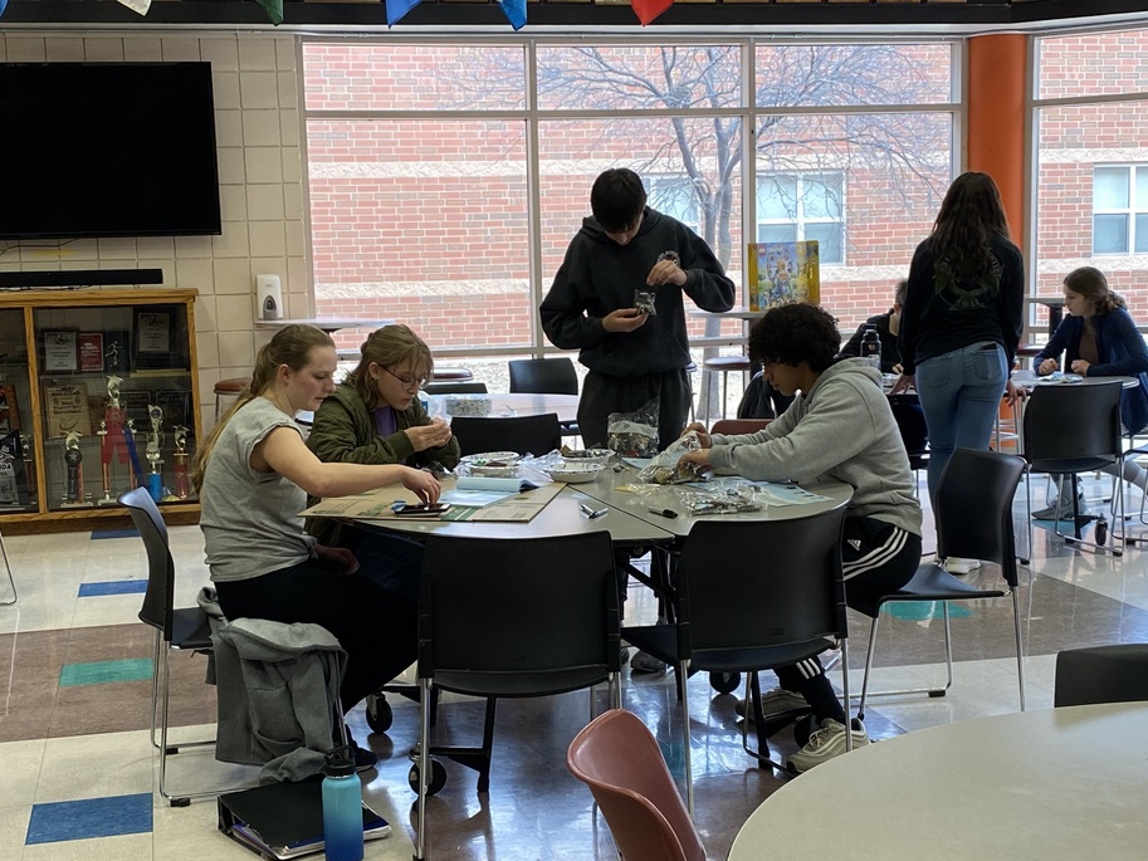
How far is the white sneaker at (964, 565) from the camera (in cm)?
598.8
